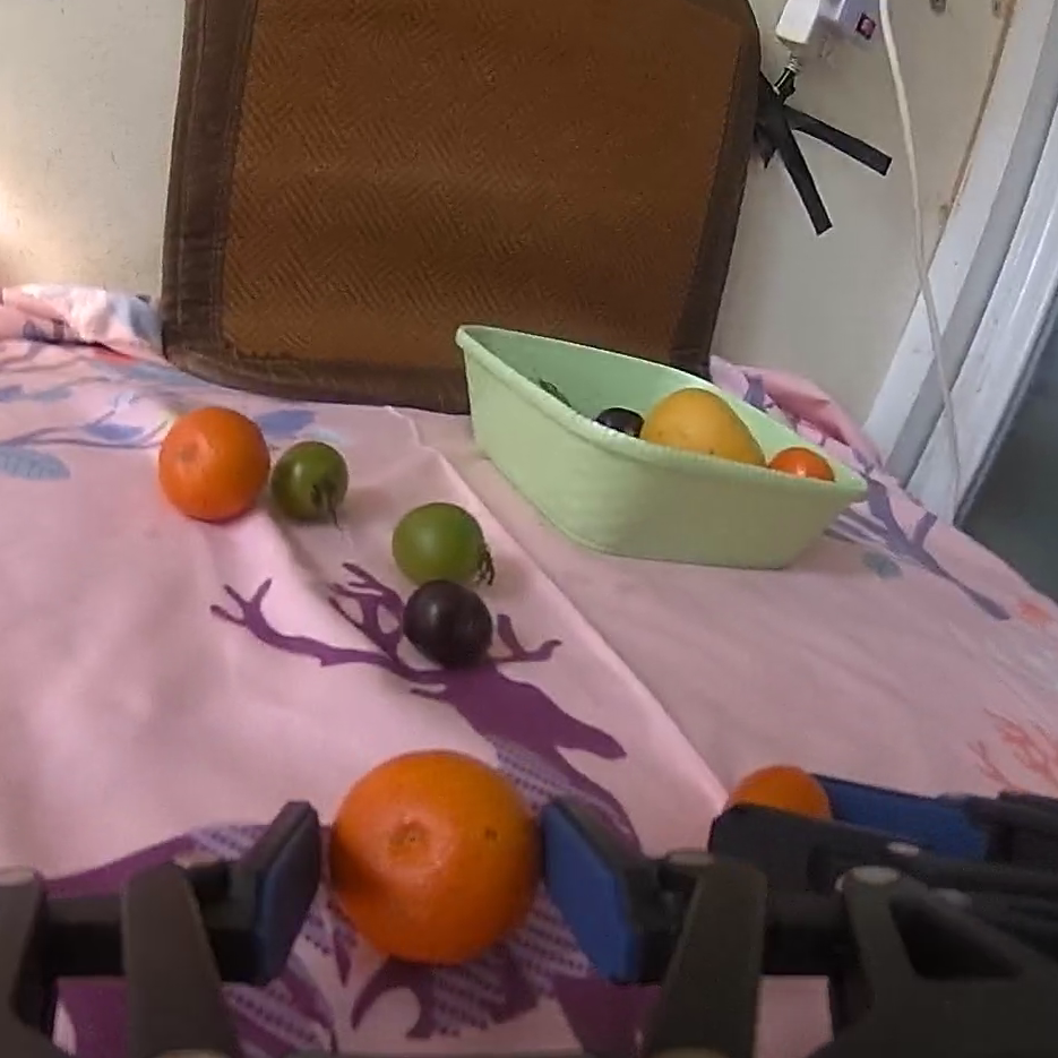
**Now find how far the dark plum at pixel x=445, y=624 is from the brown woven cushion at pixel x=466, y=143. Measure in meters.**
0.366 meters

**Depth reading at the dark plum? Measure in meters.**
0.234 meters

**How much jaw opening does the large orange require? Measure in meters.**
0.036 meters

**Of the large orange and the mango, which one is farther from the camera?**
The mango

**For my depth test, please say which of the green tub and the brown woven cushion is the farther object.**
The brown woven cushion

